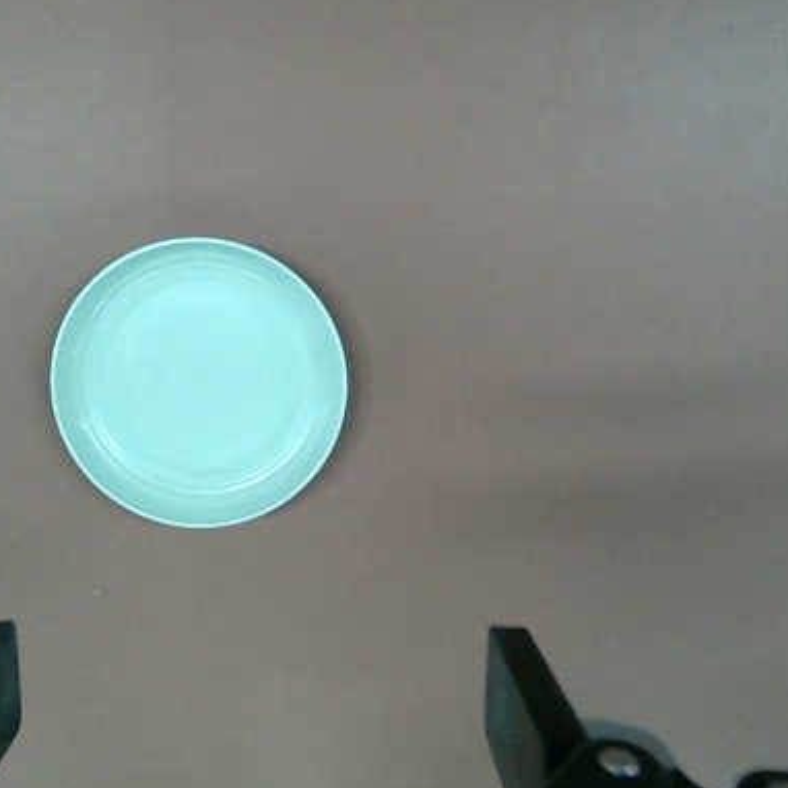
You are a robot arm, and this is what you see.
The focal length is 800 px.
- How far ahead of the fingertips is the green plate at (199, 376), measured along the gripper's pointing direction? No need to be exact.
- Approx. 40 cm.
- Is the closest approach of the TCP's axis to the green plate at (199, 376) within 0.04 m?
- No.
